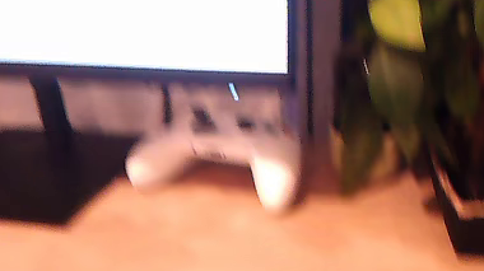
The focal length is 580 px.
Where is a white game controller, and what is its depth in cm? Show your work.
Pixel: (212, 127)
Edge pixels: (164, 132), (299, 155)
Apparent span = √((299 − 164)² + (155 − 132)²) = 137 px
Actual span ≈ 12.5 cm
Distance from the camera = focal length × actual span ÷ apparent span = 580 × 12.5 ÷ 137 = 52.9 cm
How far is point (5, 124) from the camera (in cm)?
64.6
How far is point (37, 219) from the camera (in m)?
0.466
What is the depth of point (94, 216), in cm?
47.0
